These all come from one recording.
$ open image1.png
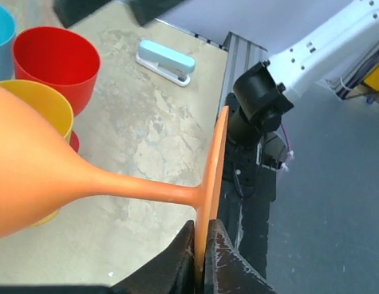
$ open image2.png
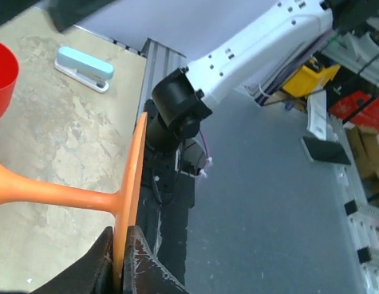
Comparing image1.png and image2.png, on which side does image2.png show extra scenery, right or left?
right

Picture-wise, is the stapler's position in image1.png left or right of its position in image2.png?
right

